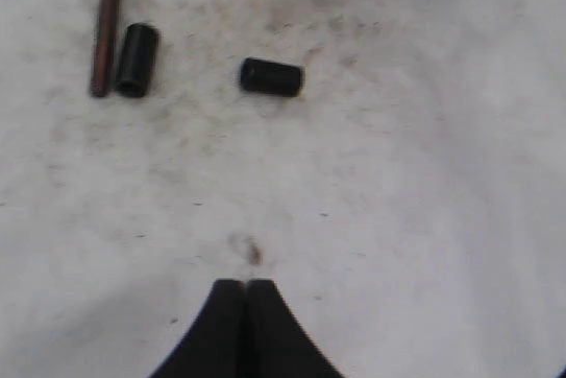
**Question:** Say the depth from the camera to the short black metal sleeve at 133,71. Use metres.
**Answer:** 0.261 m

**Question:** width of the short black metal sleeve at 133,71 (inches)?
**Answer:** 0.7 in

